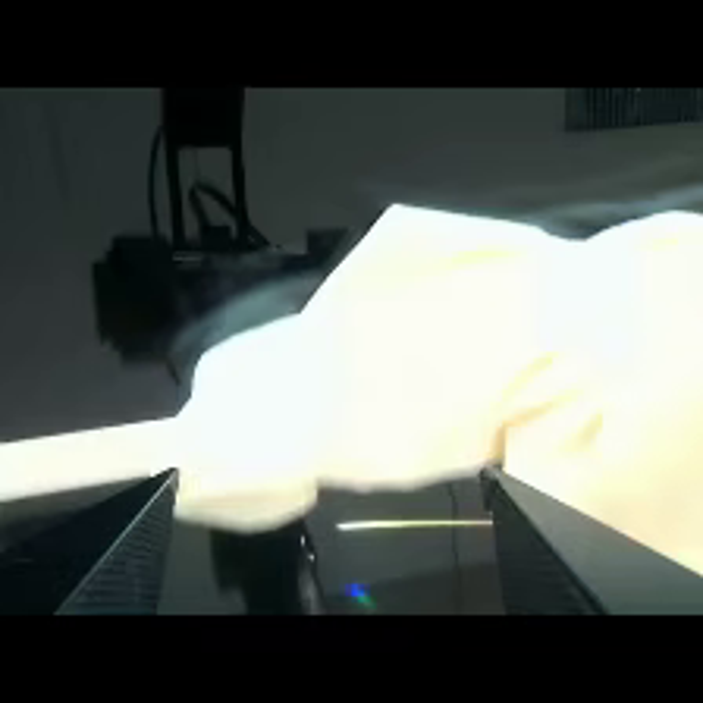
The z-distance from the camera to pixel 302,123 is 0.243m.
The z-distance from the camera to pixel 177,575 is 0.269m.
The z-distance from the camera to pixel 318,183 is 0.250m.
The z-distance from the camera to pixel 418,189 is 0.256m.
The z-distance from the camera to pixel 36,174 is 0.217m.
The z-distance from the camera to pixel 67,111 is 0.213m.
